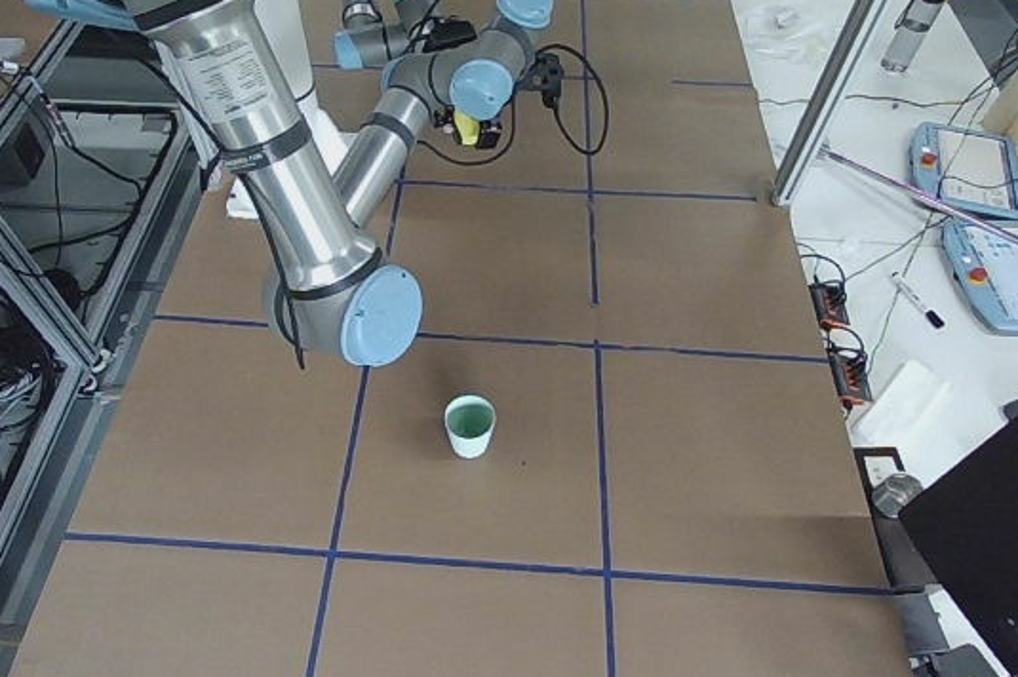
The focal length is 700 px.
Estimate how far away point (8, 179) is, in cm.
250.0
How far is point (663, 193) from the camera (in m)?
1.463
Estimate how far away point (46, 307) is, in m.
1.911
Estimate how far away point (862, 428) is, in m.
1.249
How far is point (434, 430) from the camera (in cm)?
113.9
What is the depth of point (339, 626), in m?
0.965
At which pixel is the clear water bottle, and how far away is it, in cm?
(920, 14), 181.0 cm
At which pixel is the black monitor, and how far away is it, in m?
(992, 537), 0.841 m
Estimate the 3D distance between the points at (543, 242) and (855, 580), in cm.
77.7
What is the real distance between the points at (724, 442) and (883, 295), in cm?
60.2
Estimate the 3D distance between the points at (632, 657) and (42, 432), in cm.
173.4
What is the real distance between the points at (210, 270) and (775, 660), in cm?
114.0
